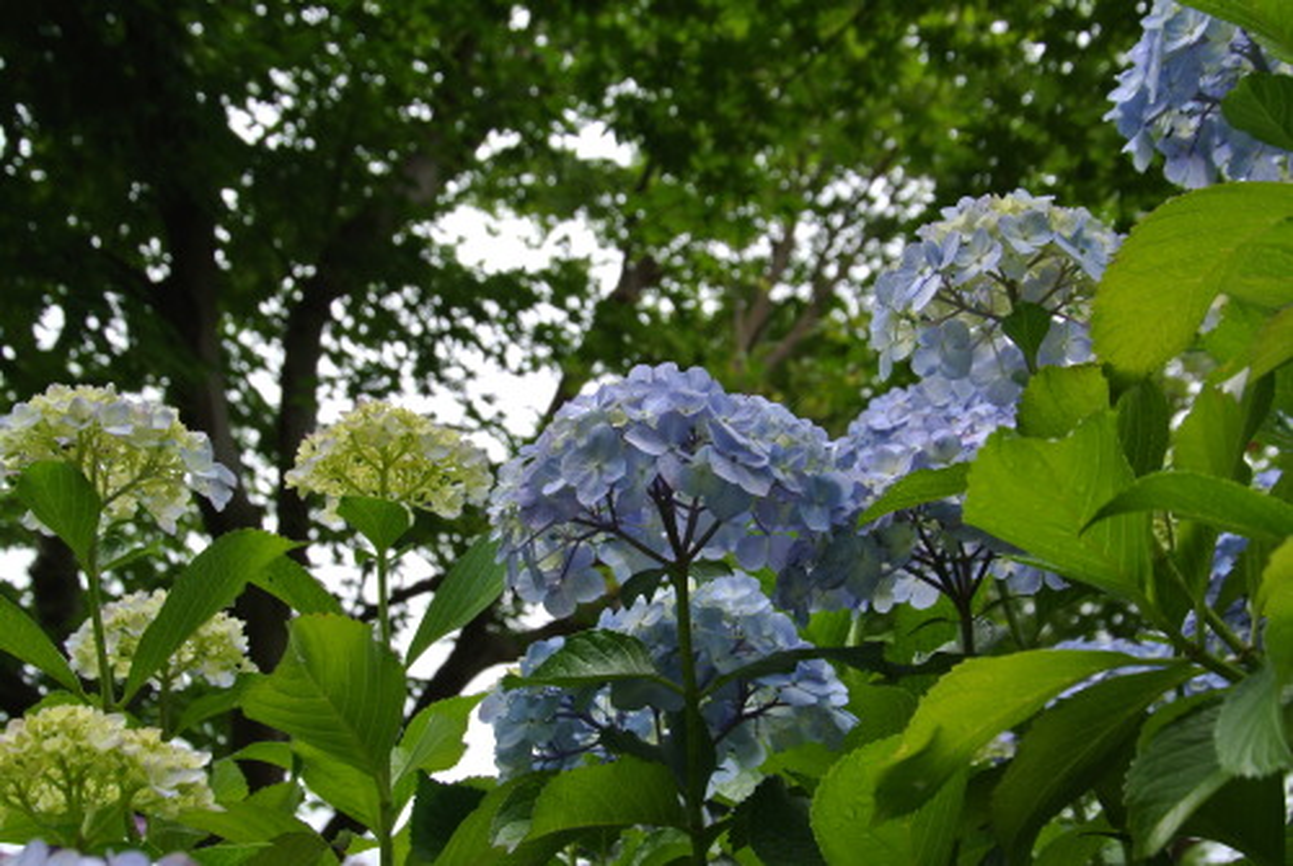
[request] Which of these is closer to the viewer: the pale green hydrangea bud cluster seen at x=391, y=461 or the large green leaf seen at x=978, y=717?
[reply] the large green leaf
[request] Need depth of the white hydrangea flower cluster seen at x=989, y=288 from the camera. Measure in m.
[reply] about 1.246 m
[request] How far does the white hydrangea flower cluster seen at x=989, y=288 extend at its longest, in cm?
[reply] about 14.4 cm
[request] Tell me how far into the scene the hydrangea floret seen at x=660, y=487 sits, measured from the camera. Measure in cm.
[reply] about 115.4 cm
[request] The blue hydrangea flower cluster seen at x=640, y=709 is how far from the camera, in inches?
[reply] about 46.1 in
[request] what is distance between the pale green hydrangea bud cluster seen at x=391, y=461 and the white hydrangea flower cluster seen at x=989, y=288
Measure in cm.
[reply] about 41.5 cm
